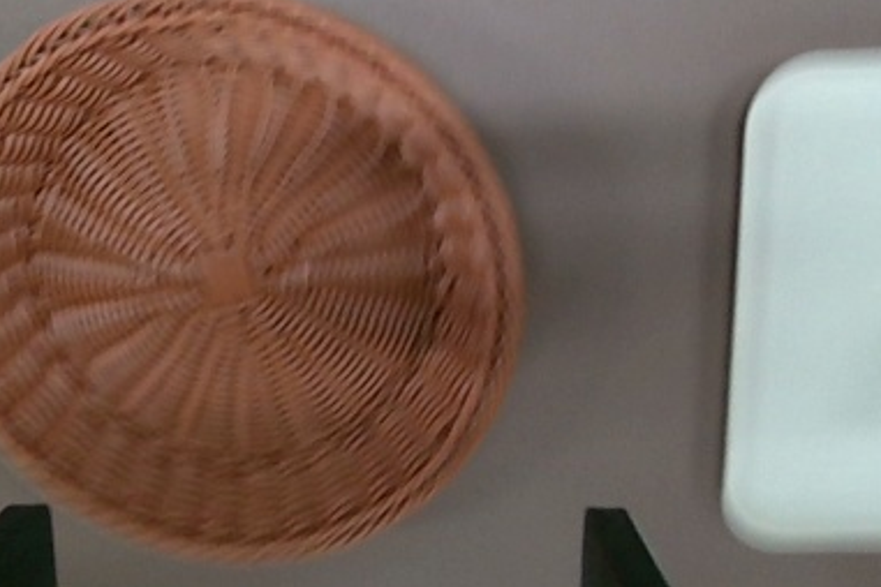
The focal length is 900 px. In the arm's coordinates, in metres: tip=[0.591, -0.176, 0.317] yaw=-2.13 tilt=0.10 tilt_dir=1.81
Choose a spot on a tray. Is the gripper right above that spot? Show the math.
Tray: pixel (859, 313)
Where the gripper would land: (405, 195)
Offset right in the picture ≈ 0.237 m
Offset up in the picture ≈ -0.066 m
Picture right, in the arm's axes = (cos(yaw), sin(yaw)) = (cos(-2.13), sin(-2.13)) = (-0.531, -0.848)
Picture up, in the arm's axes = (-sin(yaw), cos(yaw)) = (0.848, -0.531)
Move = offset right · picture right + offset up · picture up = 0.237 · (-0.531, -0.848) + (-0.066) · (0.848, -0.531) = (-0.182, -0.166) m
Goal = tip + move = (0.591, -0.176) + (-0.182, -0.166) = (0.409, -0.342) m
Distance to move = √((-0.182)² + (-0.166)²) = 0.246 m
Lined up (within 0.02 m)? 0.246 ≥ 0.02, so no
